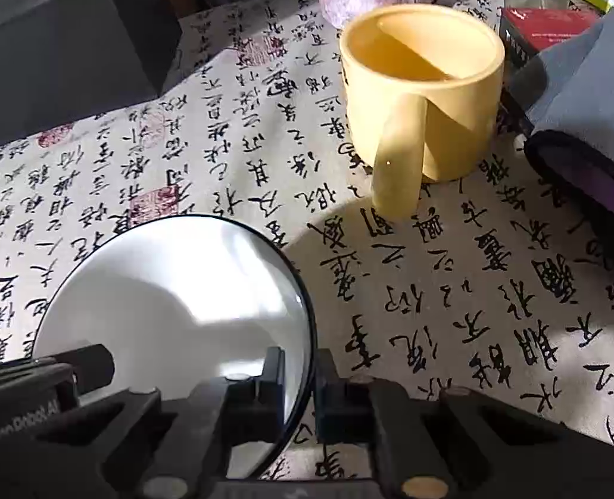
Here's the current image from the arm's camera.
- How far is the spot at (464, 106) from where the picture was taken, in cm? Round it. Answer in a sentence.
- The depth of the spot at (464, 106) is 22 cm.
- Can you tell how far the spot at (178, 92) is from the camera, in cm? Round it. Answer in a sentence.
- Judging by eye, the spot at (178, 92) is 37 cm from the camera.
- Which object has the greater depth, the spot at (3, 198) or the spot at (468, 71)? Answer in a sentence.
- Measured from the camera, the farther of the spot at (3, 198) and the spot at (468, 71) is the spot at (3, 198).
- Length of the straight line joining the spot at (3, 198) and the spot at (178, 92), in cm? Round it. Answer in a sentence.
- The Euclidean distance from the spot at (3, 198) to the spot at (178, 92) measures 19 cm.
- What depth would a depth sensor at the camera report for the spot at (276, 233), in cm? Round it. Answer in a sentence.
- From the lens, the spot at (276, 233) is about 26 cm away.
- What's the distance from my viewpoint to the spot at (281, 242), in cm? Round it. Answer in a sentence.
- The range from the camera to the spot at (281, 242) is 26 cm.
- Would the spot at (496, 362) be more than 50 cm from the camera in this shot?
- No
